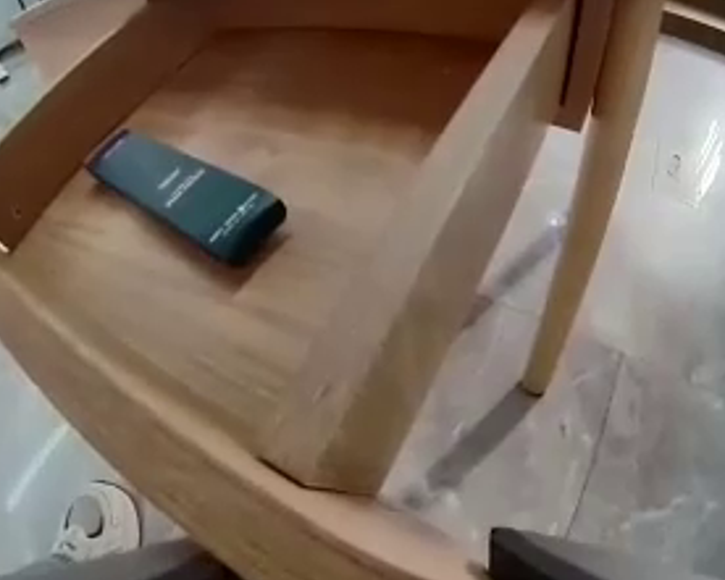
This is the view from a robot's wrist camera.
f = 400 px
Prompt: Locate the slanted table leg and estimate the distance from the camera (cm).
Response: <589, 195>, 26.6 centimeters

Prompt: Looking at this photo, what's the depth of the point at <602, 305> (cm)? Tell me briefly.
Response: Somewhere near 50.0 centimeters.

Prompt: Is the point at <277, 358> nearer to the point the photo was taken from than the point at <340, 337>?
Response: no

